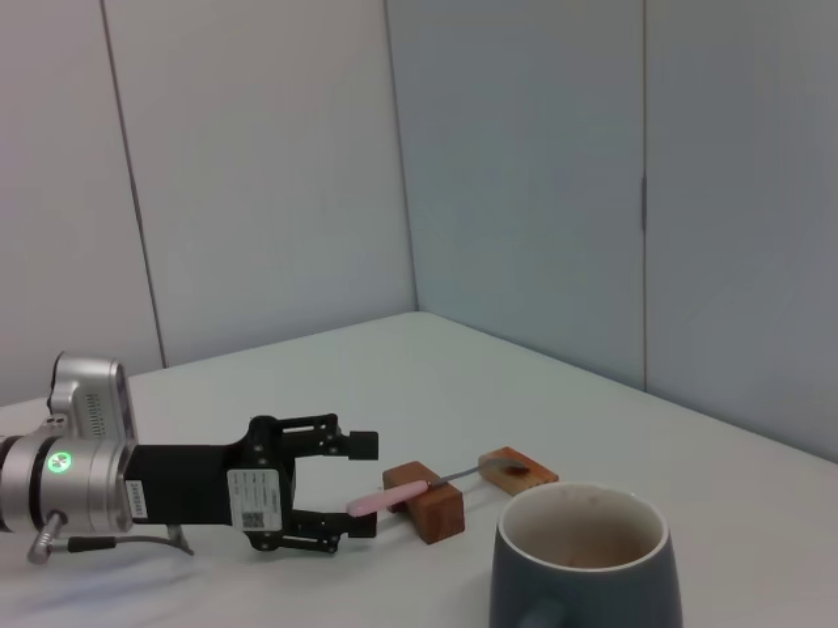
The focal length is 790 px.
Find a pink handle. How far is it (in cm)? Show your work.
Location: (373, 503)
Endpoints: (347, 512), (427, 485)
Span in the image = sqrt((427 - 347)^2 + (512 - 485)^2) = 84 px
Real span ≈ 5.8 cm
Depth = focal length * real span / span in the image = 790 * 5.8 / 84 = 54.5 cm
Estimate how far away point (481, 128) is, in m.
0.87
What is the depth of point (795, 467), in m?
0.59
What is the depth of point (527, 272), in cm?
86.2
